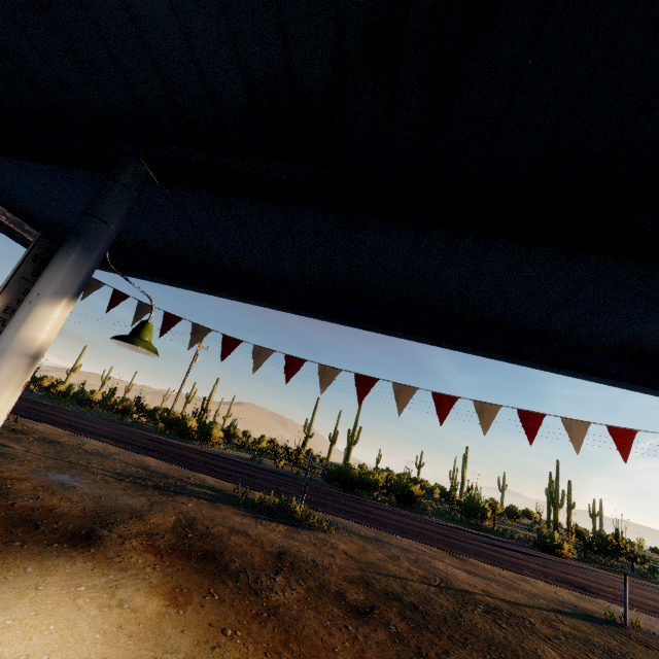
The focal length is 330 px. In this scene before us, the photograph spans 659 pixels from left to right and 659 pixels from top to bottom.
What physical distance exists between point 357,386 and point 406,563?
6.39 meters

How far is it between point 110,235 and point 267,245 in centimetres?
167

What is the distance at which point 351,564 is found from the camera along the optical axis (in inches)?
274

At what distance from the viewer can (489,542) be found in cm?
1541

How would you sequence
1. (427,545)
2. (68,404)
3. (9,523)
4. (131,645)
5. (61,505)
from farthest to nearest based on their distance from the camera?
1. (68,404)
2. (427,545)
3. (61,505)
4. (9,523)
5. (131,645)

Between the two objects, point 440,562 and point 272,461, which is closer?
point 440,562

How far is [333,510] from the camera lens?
39.3ft

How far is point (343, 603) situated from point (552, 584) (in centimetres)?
898

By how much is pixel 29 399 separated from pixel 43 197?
2561 cm

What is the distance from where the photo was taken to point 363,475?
852 inches

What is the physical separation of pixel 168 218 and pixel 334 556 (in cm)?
737

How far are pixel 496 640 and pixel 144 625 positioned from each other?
5.32m

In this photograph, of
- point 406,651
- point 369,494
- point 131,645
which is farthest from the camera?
point 369,494

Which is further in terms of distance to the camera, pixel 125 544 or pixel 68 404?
pixel 68 404

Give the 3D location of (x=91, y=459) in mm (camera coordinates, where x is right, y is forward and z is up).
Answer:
(-6980, 9648, -3814)

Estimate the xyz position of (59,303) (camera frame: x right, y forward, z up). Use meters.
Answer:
(-2.03, 2.48, 0.20)

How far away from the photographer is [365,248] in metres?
3.53

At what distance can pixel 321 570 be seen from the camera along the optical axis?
6148mm

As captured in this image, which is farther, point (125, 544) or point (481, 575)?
point (481, 575)

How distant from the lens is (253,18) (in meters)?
1.85

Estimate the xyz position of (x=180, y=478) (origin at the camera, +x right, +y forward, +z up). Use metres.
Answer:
(-4.73, 10.48, -4.73)

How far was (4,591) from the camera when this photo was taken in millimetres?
3396

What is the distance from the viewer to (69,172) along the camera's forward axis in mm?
3746
